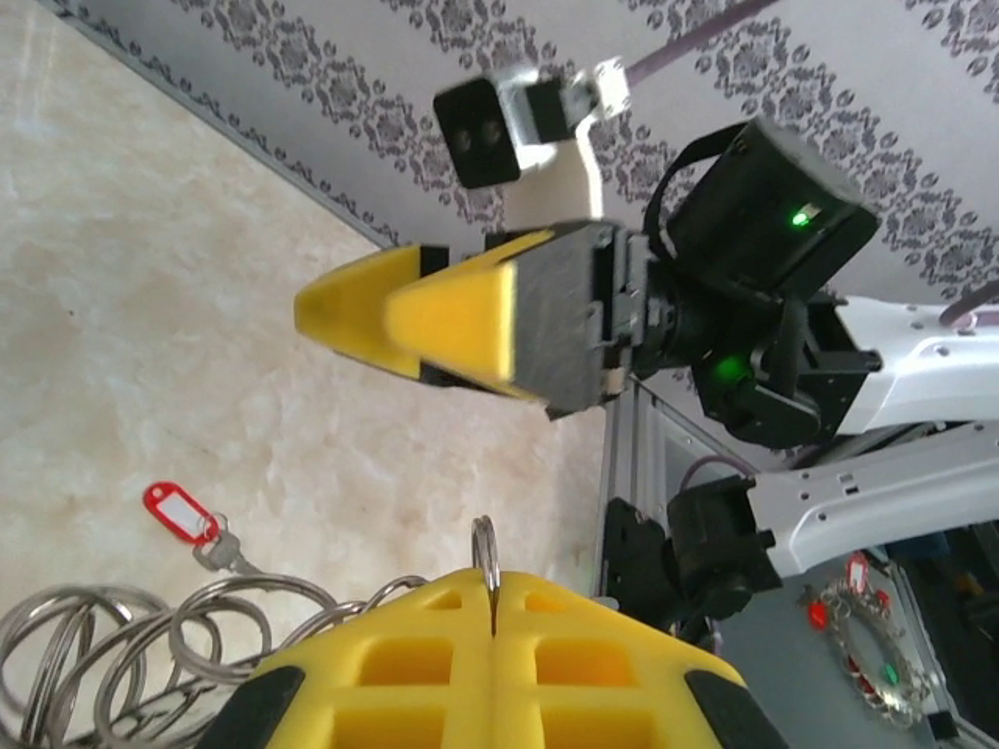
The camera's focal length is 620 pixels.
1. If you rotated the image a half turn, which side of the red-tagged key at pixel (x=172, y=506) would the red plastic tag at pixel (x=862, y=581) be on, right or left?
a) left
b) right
a
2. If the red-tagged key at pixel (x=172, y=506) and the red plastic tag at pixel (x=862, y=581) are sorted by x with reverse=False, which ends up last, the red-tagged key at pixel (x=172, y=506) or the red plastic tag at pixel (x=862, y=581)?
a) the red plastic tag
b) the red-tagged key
a
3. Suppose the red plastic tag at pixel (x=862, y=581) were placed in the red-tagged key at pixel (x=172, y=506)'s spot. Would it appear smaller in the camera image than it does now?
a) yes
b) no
b
